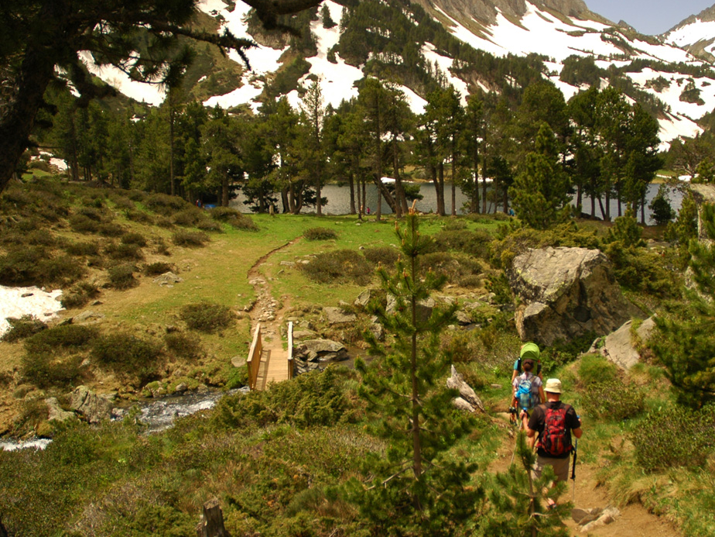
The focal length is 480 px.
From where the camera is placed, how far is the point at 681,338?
24.5 ft

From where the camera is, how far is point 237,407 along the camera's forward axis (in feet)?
40.4

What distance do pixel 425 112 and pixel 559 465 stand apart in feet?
148

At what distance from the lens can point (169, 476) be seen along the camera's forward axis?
8337 mm

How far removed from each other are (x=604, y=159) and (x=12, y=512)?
1807 inches

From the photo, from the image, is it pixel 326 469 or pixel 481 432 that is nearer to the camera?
pixel 326 469

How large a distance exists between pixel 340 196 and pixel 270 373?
6511 cm

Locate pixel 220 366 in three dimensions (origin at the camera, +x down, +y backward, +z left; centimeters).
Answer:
(372, -1882, 509)

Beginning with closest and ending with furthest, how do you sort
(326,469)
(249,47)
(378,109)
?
(249,47), (326,469), (378,109)

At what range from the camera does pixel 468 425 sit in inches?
226

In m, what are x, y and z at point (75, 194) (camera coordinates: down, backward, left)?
(-4.88, -34.68, 18.70)

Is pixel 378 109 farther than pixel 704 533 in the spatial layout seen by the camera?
Yes

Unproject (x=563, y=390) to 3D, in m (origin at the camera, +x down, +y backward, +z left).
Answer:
(3.09, -11.58, -5.22)

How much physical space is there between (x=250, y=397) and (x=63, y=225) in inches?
879

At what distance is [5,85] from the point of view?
19.2ft

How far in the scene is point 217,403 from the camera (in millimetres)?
12731

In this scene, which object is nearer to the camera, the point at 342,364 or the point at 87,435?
the point at 87,435

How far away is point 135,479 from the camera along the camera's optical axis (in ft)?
27.6

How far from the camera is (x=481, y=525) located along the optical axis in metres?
5.15

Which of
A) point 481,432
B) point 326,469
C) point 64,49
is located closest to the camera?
point 64,49

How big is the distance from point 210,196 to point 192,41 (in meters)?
56.3

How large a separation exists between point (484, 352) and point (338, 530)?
439 inches

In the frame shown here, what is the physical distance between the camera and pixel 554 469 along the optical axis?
5.83 metres
